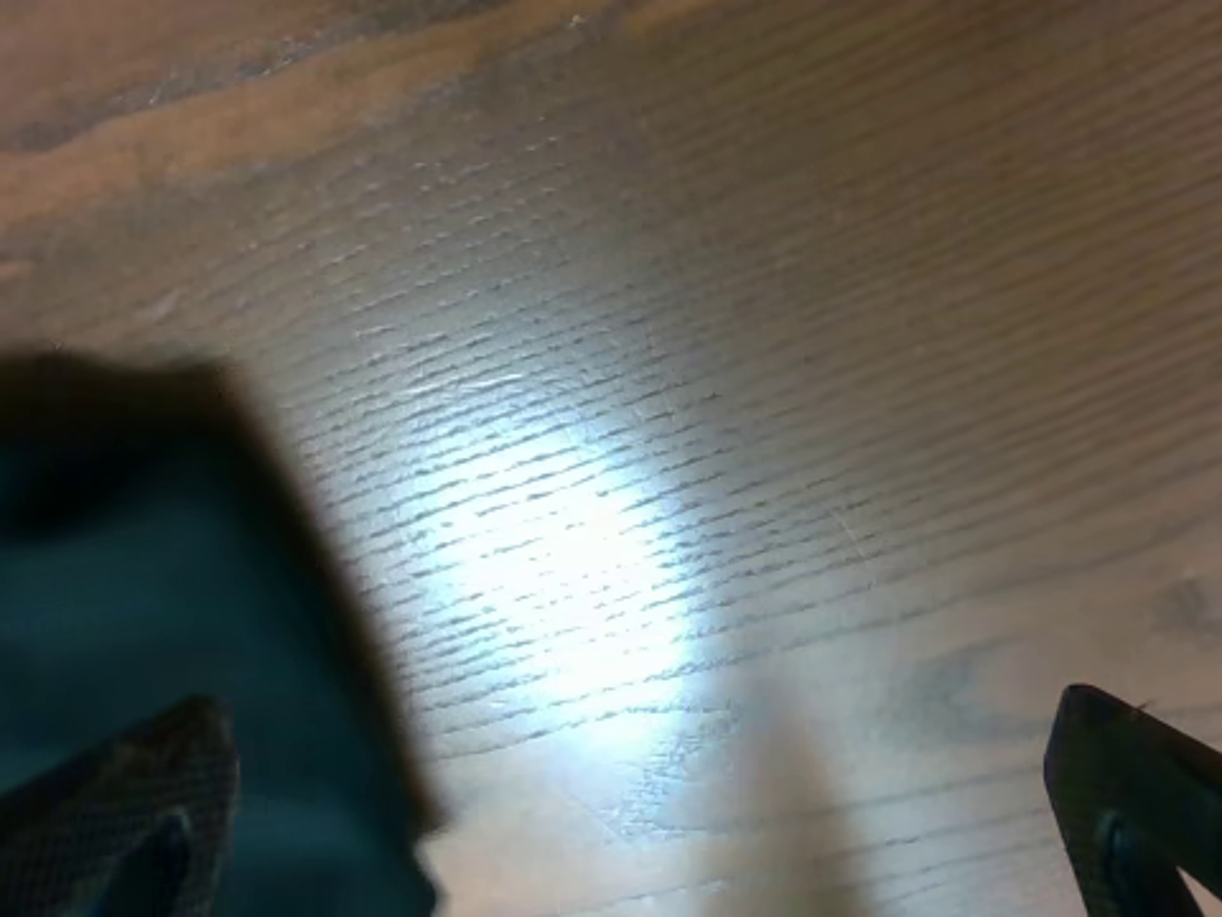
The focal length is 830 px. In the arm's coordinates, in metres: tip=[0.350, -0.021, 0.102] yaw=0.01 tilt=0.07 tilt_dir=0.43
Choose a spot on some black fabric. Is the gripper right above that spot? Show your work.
Black fabric: at (77, 571)
Spot straight below the gripper: (605, 416)
Offset right in the picture ≈ -0.132 m
Offset up in the picture ≈ -0.037 m
Picture right, in the arm's axes = (cos(yaw), sin(yaw)) = (cos(0.01), sin(0.01)) = (1.000, 0.010)
Picture up, in the arm's axes = (-sin(yaw), cos(yaw)) = (-0.010, 1.000)
Move = offset right × picture right + offset up × picture up = -0.132 × (1.000, 0.010) + (-0.037) × (-0.010, 1.000) = (-0.132, -0.038) m
Goal = tip + move = (0.350, -0.021) + (-0.132, -0.038) = (0.218, -0.059) m
Length of the move = √((-0.132)² + (-0.038)²) = 0.137 m
Lined up (within 0.02 m)? 0.137 ≥ 0.02, so no
